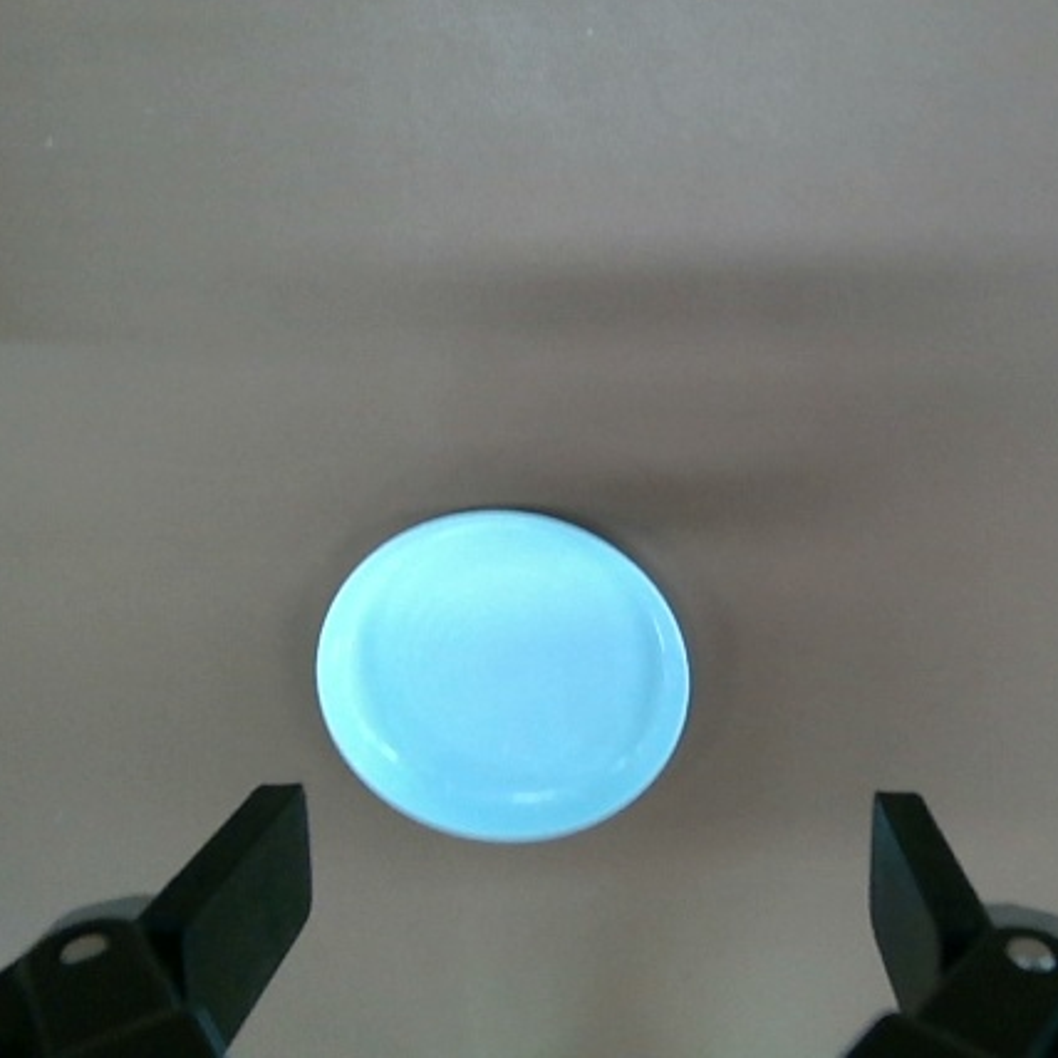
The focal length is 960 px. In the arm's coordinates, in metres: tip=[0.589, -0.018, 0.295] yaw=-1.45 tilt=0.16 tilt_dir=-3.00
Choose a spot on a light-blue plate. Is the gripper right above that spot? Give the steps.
Light-blue plate: pixel (499, 662)
Where the gripper would land: (631, 416)
Gap right in the image: about -0.070 m
Gap up in the image: about -0.129 m
Image right, in the arm's axes = (cos(yaw), sin(yaw)) = (cos(-1.45), sin(-1.45)) = (0.121, -0.993)
Image up, in the arm's axes = (-sin(yaw), cos(yaw)) = (0.993, 0.121)
Move = gap right * image right + gap up * image up = -0.070 * (0.121, -0.993) + (-0.129) * (0.993, 0.121) = (-0.137, 0.054) m
Target = tip + move = (0.589, -0.018) + (-0.137, 0.054) = (0.452, 0.036) m
Length of the move = sqrt((-0.137)^2 + 0.054^2) = 0.147 m
Lined up (within 0.02 m)? 0.147 >= 0.02, so no
